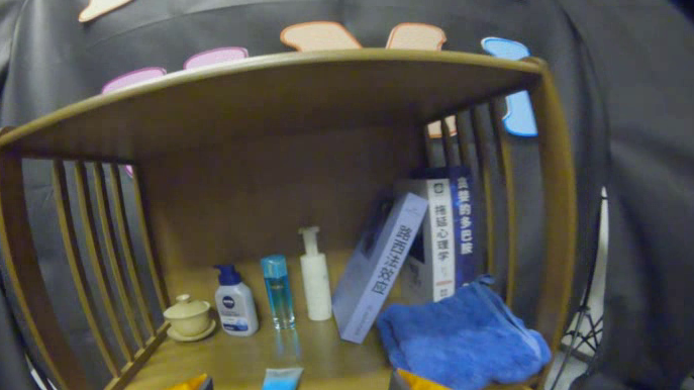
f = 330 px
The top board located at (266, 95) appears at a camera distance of 0.297 metres.
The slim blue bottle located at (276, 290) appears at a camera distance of 0.494 metres.
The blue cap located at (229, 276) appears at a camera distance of 0.469 metres.
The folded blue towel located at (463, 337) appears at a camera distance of 0.317 metres.
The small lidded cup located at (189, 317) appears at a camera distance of 0.445 metres.
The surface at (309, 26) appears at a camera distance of 0.587 metres.
